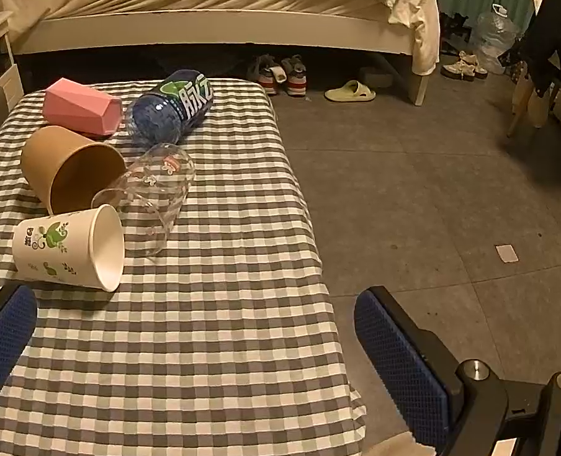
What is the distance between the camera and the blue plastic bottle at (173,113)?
40.1cm or so.
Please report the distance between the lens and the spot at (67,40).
About 119.7cm.
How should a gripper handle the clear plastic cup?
Grip it gently, since its thin walls could easily be crushed.
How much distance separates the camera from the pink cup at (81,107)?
About 40.1cm from the camera.
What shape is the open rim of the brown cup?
The rim is round.
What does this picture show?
Several cups and a blue item with a green and white label lie on a checked tablecloth, with a bed, shoes and a grey tiled floor beyond and dark gripper fingers at the edges.
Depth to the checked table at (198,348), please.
27.8cm from the camera.
